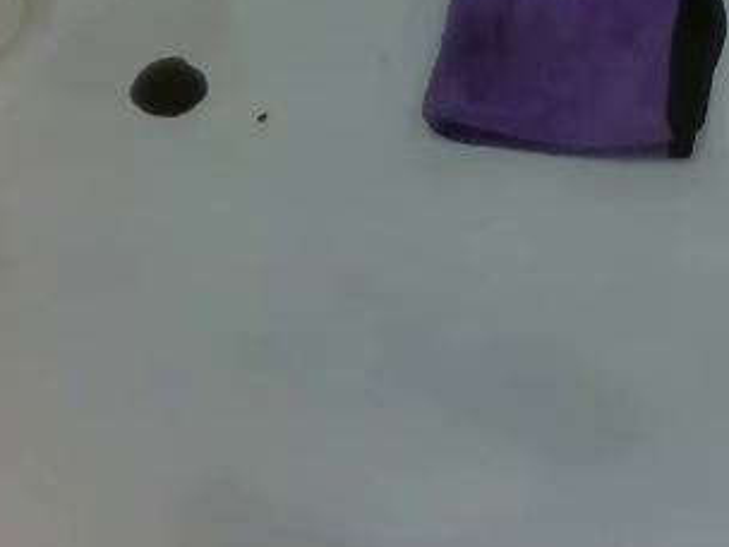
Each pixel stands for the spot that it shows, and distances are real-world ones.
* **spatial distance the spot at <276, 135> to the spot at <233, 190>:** 30 mm
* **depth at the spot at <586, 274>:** 538 mm
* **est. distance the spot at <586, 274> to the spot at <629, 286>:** 17 mm
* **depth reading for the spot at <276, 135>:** 591 mm
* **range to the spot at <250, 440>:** 528 mm
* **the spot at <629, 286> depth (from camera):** 532 mm
